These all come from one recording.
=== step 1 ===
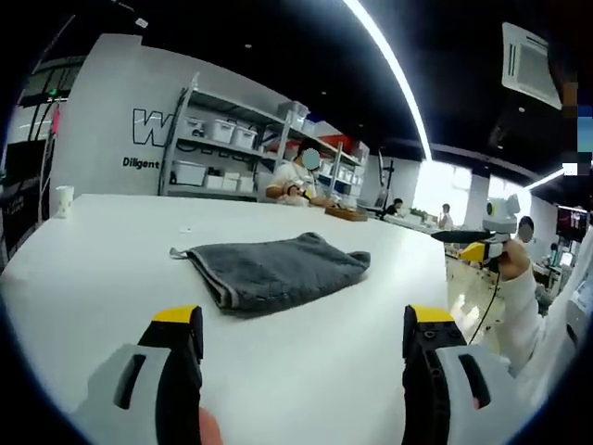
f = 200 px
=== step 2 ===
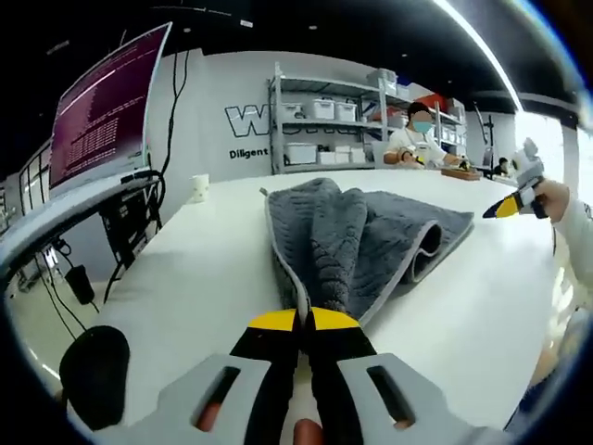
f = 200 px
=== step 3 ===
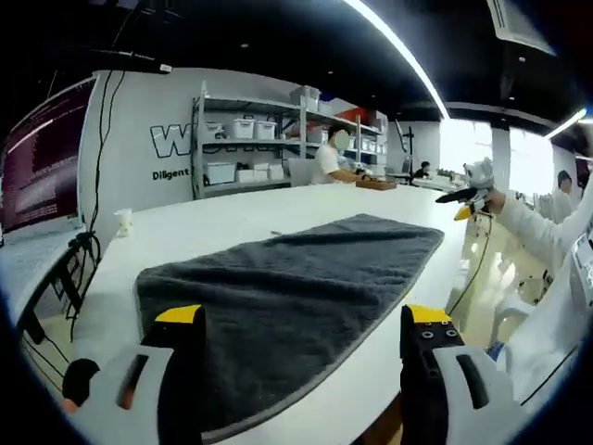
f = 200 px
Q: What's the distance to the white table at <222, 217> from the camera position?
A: I'd say 2.2 ft.
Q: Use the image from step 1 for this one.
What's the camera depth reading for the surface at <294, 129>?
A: It's about 9.3 ft away.
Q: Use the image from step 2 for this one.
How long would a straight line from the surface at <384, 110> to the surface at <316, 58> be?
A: They're about 4.5 ft apart.
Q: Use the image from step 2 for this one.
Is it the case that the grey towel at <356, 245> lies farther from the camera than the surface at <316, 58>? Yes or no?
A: No.
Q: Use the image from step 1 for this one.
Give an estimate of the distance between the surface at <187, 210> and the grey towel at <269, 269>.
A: ~1.8 ft
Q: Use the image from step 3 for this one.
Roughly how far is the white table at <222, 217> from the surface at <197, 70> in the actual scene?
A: My estimate is 9.2 ft.
